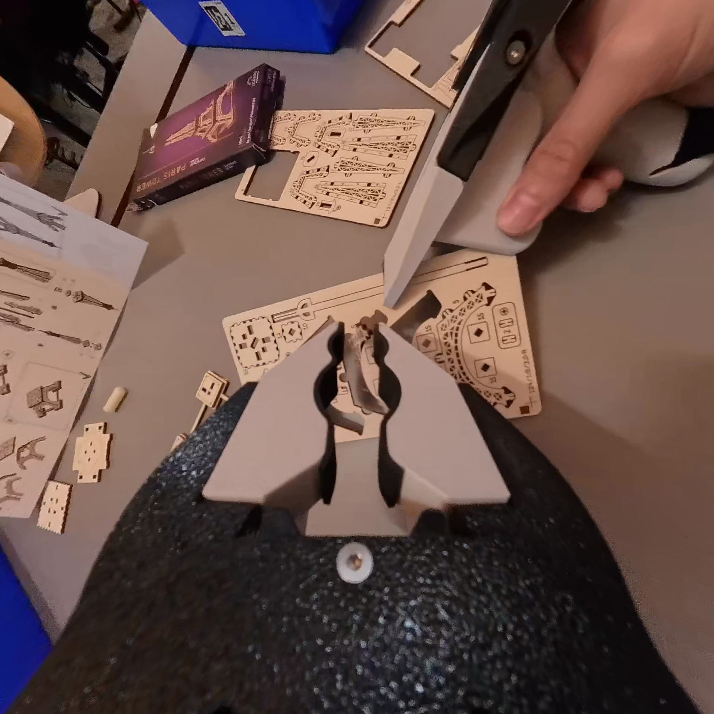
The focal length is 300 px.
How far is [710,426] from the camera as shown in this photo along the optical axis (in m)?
0.130

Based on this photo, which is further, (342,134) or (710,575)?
(342,134)

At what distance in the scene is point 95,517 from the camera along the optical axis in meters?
0.287

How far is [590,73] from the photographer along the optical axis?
0.344 ft

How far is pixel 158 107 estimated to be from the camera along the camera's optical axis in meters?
0.379

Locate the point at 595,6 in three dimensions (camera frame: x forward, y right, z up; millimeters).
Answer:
(112, 89, 131)

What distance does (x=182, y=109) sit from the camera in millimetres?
324

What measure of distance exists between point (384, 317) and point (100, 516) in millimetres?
334

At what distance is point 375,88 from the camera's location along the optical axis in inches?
9.48

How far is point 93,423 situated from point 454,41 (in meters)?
0.464

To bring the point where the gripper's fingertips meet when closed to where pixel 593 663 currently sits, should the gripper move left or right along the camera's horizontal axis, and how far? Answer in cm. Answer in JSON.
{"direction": "right", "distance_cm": 3.2}

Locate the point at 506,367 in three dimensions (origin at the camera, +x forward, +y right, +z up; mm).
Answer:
(156, 78, -5)

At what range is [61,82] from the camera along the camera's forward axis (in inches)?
55.83

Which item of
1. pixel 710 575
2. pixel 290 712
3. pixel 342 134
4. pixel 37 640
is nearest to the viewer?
pixel 290 712

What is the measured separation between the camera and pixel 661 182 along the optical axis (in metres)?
0.143

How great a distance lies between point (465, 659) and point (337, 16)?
38.0 centimetres

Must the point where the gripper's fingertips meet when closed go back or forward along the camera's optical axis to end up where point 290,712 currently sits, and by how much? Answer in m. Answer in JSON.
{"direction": "back", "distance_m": 0.116}

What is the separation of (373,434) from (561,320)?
0.401ft

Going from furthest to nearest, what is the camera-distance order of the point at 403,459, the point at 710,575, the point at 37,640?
the point at 37,640, the point at 710,575, the point at 403,459

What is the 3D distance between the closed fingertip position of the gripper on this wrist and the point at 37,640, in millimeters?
422

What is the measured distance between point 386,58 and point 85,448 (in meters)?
0.455

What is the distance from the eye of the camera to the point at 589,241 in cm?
16.1

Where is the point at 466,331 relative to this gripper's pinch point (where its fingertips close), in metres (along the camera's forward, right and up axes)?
(0.004, 0.057, -0.001)

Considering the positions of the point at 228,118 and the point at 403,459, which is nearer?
the point at 403,459

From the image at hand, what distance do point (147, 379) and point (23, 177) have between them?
221 millimetres

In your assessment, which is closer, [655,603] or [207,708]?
[207,708]

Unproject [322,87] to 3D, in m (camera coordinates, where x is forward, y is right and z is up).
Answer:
(0.266, -0.030, 0.238)
